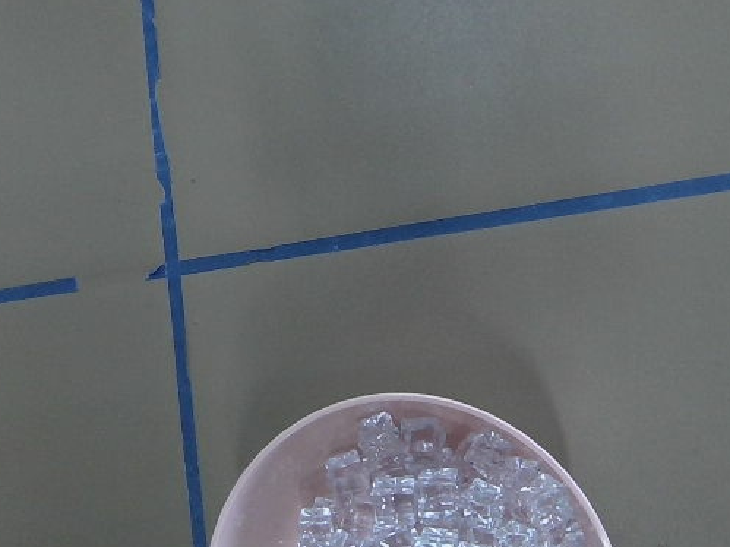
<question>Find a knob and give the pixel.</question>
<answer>No knob in this image.</answer>
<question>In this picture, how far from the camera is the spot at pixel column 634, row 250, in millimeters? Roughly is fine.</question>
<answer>405 millimetres.</answer>
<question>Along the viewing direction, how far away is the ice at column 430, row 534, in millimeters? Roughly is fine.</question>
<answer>379 millimetres.</answer>
